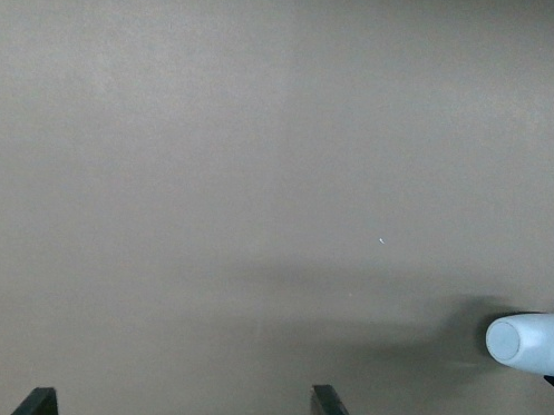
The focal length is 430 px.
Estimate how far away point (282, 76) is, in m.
0.489
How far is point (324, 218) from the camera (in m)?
0.523
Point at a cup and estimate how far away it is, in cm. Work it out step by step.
Pixel: (528, 342)
Edges: (525, 313), (525, 371)
Size in pixels = 371 - 313 = 58 px
Real size: about 6.8 cm
Depth = focal length * real size / size in pixels = 430 * 6.8 / 58 = 50.4 cm
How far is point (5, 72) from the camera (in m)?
0.495
